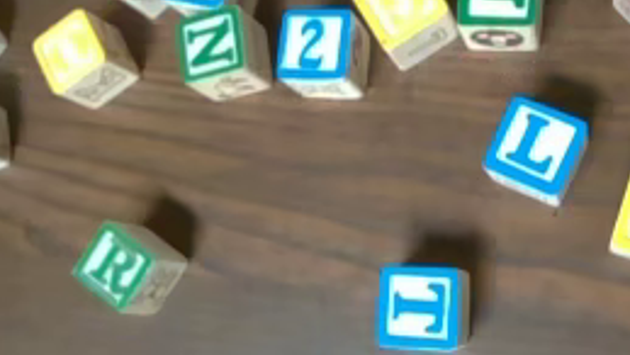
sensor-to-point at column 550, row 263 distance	31 cm
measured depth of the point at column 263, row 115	36 cm
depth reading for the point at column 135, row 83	38 cm
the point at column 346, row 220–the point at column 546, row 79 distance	10 cm
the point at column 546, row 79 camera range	32 cm
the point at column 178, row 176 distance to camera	37 cm
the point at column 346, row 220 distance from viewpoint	34 cm
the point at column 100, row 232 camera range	34 cm
